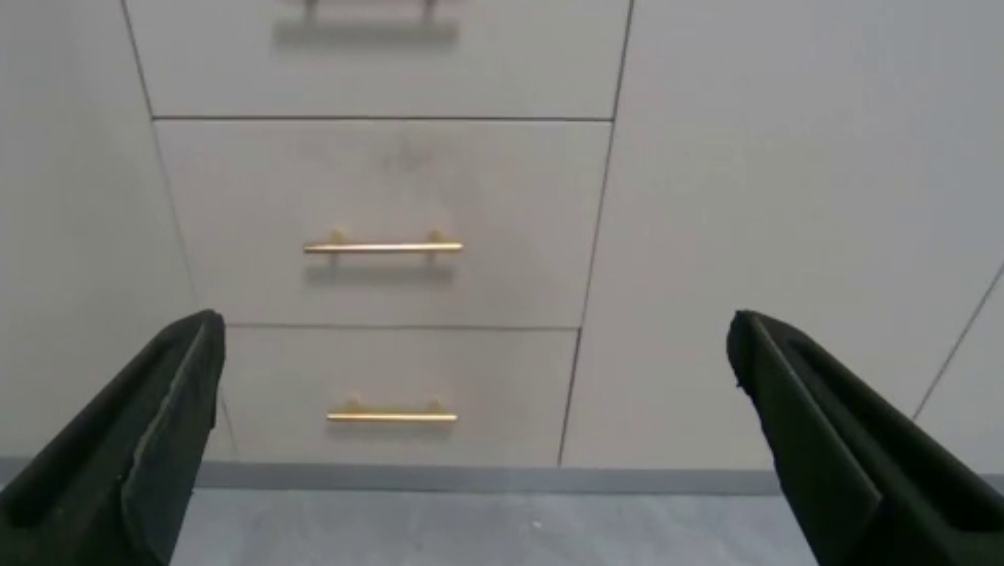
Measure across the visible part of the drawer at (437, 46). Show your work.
True size ≈ 38.1 cm
Edge pixels: (136, 46), (622, 46)
Apparent size = 622 − 136 = 486 px
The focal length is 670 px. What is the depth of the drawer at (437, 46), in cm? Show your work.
Distance = focal length × true size ÷ apparent size = 670 × 38.1 ÷ 486 = 52.5 cm
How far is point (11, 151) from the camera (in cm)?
59.2
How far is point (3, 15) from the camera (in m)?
0.521
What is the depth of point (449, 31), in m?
0.513
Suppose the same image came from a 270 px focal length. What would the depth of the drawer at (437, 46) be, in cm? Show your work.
Distance = focal length × true size ÷ apparent size = 270 × 38.1 ÷ 486 = 21.2 cm
